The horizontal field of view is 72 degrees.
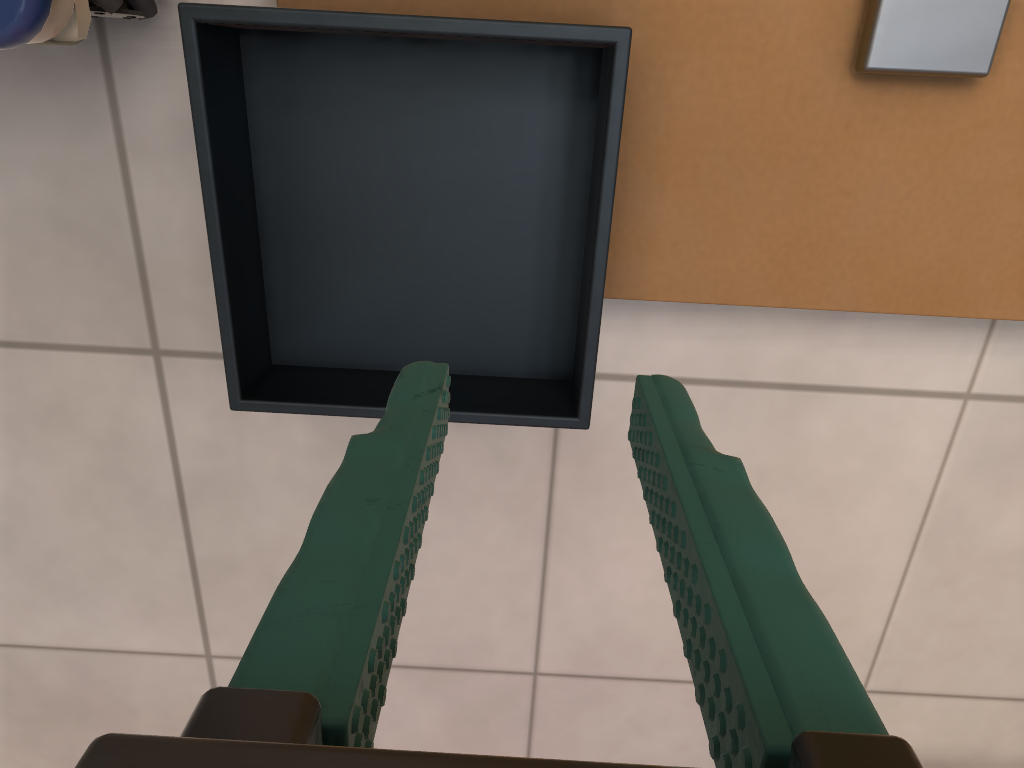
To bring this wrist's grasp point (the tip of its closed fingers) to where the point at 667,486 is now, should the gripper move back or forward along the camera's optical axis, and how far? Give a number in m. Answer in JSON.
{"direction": "back", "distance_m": 0.042}

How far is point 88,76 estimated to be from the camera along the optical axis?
1.446 ft

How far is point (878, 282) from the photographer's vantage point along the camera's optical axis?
43.3cm

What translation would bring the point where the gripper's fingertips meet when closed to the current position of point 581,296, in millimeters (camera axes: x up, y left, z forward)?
(56, -35, 250)

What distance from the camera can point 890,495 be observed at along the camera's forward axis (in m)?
0.555

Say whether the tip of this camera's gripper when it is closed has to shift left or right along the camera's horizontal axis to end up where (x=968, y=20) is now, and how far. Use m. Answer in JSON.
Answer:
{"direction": "right", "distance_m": 0.229}

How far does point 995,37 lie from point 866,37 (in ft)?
0.212

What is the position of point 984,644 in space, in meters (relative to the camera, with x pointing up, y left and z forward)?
(-0.229, -0.416, 0.616)

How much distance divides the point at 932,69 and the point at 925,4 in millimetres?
32

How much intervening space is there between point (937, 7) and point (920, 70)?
0.030 meters

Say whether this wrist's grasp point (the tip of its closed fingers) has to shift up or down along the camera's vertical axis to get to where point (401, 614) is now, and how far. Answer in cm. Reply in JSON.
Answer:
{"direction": "down", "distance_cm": 3.0}

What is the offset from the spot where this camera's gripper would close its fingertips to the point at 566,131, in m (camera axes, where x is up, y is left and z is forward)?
(0.145, -0.024, 0.224)

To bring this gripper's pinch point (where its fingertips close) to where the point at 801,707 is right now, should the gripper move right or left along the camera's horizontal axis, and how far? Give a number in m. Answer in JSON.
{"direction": "right", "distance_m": 0.025}

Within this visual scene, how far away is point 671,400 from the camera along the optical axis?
150 mm

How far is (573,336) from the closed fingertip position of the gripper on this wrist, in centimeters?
27.8

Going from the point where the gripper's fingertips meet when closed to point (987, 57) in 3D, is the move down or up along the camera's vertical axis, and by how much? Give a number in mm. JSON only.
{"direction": "up", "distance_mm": 176}

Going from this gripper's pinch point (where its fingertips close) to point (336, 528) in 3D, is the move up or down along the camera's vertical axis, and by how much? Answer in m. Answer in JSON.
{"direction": "down", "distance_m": 0.017}

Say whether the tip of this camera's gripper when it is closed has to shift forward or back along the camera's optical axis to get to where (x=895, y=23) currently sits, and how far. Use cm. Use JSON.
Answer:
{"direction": "forward", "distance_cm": 19.5}

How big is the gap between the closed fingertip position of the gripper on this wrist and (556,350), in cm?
28.0

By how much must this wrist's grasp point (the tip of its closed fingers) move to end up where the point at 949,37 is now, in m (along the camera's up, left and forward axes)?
(0.185, -0.221, 0.197)
